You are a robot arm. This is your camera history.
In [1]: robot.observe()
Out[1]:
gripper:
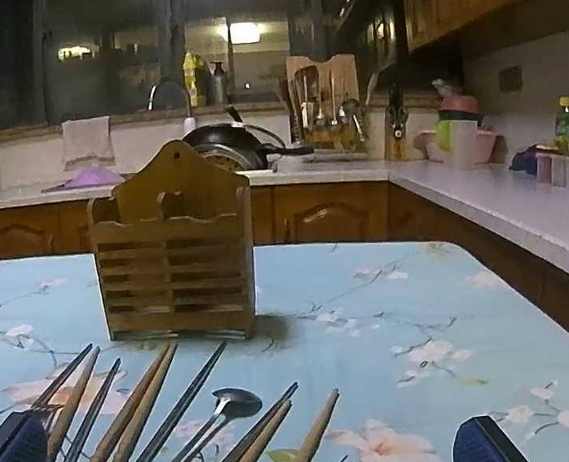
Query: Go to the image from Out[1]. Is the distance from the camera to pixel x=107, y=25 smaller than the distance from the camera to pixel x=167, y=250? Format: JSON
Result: {"result": false}
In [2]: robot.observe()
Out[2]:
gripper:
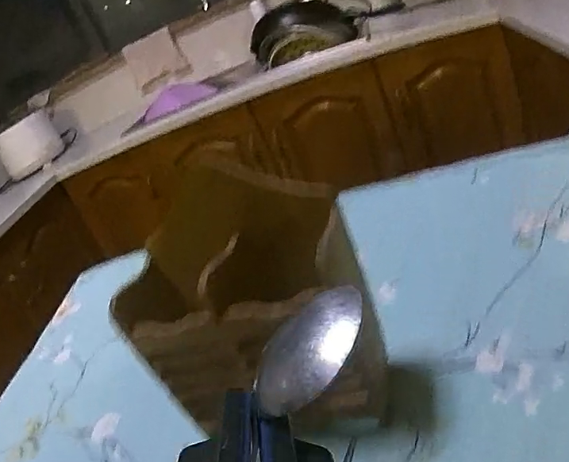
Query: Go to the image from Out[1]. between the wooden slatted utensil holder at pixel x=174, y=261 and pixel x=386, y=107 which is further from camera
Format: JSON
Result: {"result": "pixel x=386, y=107"}
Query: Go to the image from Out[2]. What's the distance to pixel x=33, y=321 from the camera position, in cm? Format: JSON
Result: {"result_cm": 126.8}
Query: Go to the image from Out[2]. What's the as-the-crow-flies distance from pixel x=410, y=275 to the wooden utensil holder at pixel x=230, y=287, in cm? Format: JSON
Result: {"result_cm": 19.8}
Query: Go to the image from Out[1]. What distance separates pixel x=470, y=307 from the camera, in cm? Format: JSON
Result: {"result_cm": 48.7}
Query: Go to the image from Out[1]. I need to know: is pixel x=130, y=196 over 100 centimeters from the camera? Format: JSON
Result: {"result": false}
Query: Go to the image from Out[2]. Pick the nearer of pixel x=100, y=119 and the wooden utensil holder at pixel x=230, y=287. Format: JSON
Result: {"result": "wooden utensil holder at pixel x=230, y=287"}
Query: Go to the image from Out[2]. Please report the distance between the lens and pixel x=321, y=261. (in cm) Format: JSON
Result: {"result_cm": 24.5}
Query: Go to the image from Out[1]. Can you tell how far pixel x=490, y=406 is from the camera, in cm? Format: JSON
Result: {"result_cm": 30.3}
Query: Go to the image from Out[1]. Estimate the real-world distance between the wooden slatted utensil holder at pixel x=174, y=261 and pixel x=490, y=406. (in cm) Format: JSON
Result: {"result_cm": 29.2}
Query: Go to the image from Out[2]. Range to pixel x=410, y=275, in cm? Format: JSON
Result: {"result_cm": 42.3}
